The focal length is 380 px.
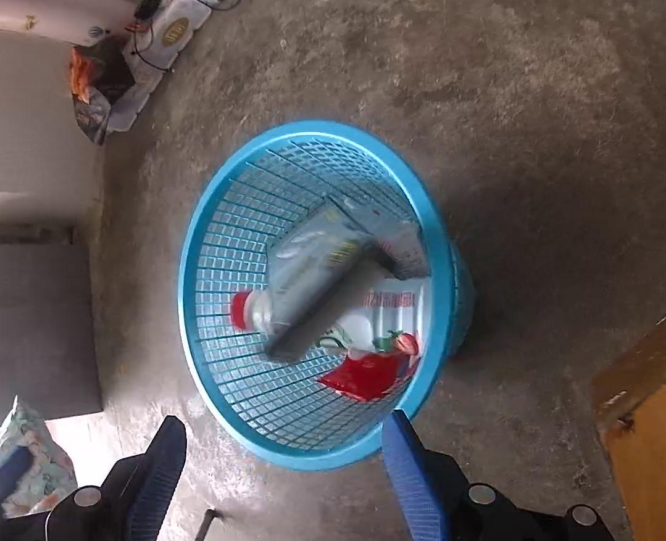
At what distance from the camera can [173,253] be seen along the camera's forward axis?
732 millimetres

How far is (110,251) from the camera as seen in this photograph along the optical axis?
3.095ft

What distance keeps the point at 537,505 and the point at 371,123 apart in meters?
0.496

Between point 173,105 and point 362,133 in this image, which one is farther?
point 173,105

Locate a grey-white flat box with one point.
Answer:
(316,266)

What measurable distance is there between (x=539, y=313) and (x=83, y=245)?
1.262 metres

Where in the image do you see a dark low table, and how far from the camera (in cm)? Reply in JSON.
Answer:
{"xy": [32, 328], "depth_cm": 84.9}

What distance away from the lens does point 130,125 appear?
90.8cm

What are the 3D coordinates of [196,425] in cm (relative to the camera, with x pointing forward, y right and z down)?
(66.3, -26.4, 30.1)

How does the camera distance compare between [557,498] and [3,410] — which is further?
[3,410]

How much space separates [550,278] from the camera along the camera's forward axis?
0.339 meters

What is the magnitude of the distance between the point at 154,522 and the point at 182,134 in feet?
2.687

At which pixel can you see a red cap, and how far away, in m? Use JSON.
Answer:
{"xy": [239, 311], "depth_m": 0.350}

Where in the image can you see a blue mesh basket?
(224, 266)

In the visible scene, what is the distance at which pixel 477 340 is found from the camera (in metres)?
0.379

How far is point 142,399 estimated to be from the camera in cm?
79.7

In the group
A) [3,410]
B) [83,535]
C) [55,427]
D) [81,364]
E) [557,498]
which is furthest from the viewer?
[55,427]

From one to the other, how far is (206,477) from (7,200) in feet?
3.188

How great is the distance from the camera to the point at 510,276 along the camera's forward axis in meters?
0.365

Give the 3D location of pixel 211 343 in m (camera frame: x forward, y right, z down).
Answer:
(0.329, -0.110, 0.065)

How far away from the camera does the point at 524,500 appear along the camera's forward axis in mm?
318

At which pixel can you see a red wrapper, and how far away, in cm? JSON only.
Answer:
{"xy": [363, 377], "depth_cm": 34.7}
